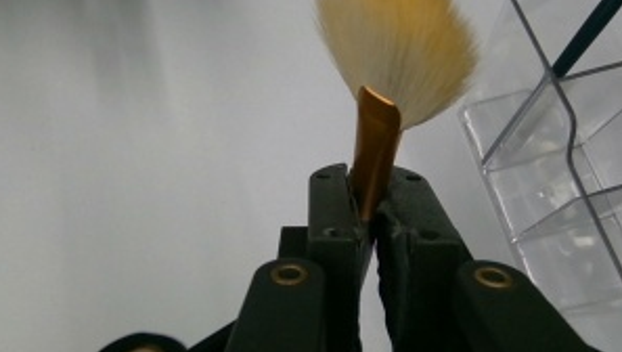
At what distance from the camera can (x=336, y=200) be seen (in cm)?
9.4

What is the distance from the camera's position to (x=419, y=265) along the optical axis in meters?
0.076

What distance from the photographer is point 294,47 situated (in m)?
0.295

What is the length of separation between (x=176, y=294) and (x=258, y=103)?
0.399ft

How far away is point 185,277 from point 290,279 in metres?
0.195

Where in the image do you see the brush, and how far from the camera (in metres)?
[396, 51], 0.081 metres

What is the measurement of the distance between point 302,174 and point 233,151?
4.5cm

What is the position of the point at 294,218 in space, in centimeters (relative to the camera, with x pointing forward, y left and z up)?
(25.6, 0.9, -2.4)

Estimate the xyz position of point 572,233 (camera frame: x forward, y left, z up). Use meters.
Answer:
(0.174, -0.101, -0.022)

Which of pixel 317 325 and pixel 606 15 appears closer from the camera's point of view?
pixel 317 325

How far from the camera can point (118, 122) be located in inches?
11.44

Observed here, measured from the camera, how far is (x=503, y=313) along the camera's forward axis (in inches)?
2.45

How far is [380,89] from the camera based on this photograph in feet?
0.272

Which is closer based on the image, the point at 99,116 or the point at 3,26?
the point at 99,116

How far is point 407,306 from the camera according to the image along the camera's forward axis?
3.05 inches

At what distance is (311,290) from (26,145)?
0.290 meters

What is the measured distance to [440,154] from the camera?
26.0 centimetres

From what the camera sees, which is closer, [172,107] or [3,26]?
[172,107]

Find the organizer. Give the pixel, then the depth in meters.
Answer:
(606, 145), 0.236 meters
